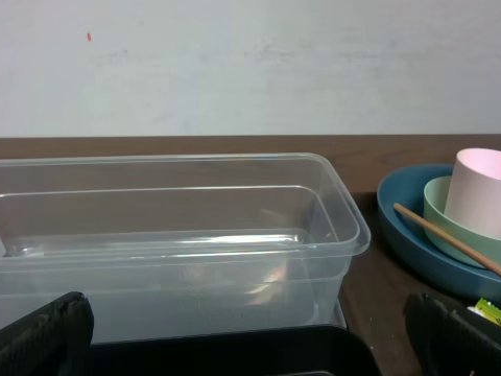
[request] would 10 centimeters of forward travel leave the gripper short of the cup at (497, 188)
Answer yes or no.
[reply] yes
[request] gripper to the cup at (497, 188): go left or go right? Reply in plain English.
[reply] The side of the gripper that the cup at (497, 188) is on is the right.
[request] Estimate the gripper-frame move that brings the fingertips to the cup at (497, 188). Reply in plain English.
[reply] In the end effector's own frame, reaching the cup at (497, 188) takes a move of 22.9 centimeters right, 6.2 centimeters down and 20.5 centimeters forward.
